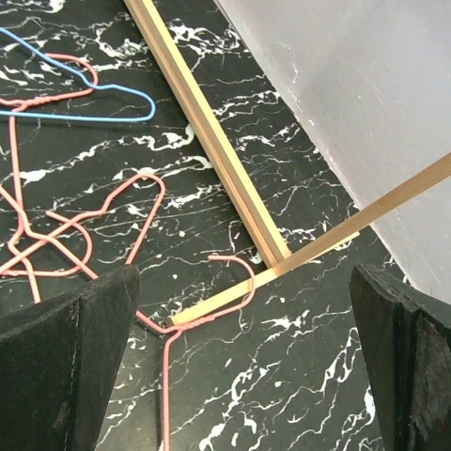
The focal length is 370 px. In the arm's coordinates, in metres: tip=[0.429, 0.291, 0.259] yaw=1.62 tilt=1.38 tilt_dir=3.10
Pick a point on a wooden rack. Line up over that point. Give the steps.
Wooden rack: at (280, 260)
Where the gripper would land: (143, 355)
Error right in the image ≈ 0.126 m
Error up in the image ≈ 0.102 m
Image right, in the arm's axes = (cos(yaw), sin(yaw)) = (cos(1.62), sin(1.62)) = (-0.049, 0.999)
Image up, in the arm's axes = (-sin(yaw), cos(yaw)) = (-0.999, -0.049)
Move = error right × image right + error up × image up = 0.126 × (-0.049, 0.999) + 0.102 × (-0.999, -0.049) = (-0.108, 0.121) m
Target = tip + move = (0.429, 0.291) + (-0.108, 0.121) = (0.321, 0.412) m
Length of the move = √((-0.108)² + 0.121²) = 0.162 m
Lined up before the move (within 0.02 m)? 0.162 ≥ 0.02, so no
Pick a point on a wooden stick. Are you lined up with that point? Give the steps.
Wooden stick: at (259, 225)
Where the gripper would land: (143, 355)
Error right in the image ≈ 0.101 m
Error up in the image ≈ 0.140 m
Image right, in the arm's axes = (cos(yaw), sin(yaw)) = (cos(1.62), sin(1.62)) = (-0.049, 0.999)
Image up, in the arm's axes = (-sin(yaw), cos(yaw)) = (-0.999, -0.049)
Move = error right × image right + error up × image up = 0.101 × (-0.049, 0.999) + 0.140 × (-0.999, -0.049) = (-0.145, 0.094) m
Target = tip + move = (0.429, 0.291) + (-0.145, 0.094) = (0.284, 0.385) m
Length of the move = √((-0.145)² + 0.094²) = 0.173 m
Lined up (within 0.02 m)? 0.173 ≥ 0.02, so no
